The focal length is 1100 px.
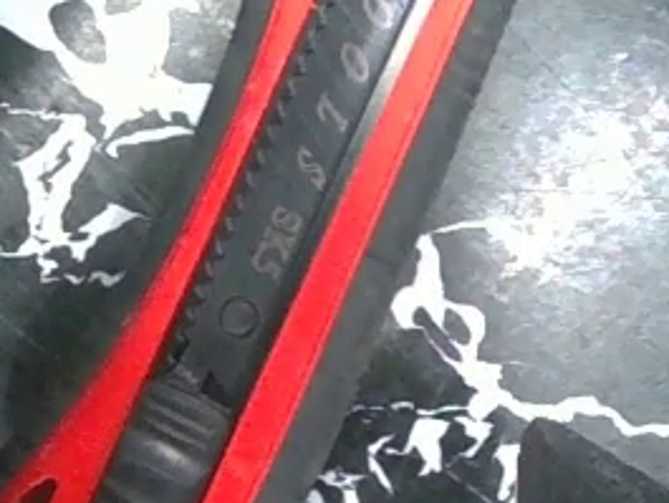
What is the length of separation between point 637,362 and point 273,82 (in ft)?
0.232

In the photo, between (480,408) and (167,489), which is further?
(480,408)

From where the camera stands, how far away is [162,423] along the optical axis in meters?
0.142

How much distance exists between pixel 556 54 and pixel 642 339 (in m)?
0.044

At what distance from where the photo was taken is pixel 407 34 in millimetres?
137

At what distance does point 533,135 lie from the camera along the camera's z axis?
0.158 meters

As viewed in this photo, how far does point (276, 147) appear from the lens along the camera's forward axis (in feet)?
0.462

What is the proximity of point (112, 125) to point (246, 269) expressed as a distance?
0.097ft

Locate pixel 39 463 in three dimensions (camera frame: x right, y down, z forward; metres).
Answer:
(-0.040, 0.028, 0.143)

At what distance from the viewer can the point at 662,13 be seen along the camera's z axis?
157mm

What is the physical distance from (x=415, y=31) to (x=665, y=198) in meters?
0.048

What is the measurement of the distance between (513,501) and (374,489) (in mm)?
21

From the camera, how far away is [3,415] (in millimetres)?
157

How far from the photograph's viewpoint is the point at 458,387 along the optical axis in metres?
0.163

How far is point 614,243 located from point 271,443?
58 millimetres

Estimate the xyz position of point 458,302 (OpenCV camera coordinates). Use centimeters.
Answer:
(1.8, 0.8, 16.1)

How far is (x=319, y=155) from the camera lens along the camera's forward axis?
5.55 inches

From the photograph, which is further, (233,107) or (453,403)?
(453,403)

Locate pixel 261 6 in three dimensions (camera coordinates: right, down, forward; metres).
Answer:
(-0.009, -0.030, 0.138)

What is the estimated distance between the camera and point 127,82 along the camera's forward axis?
152 mm
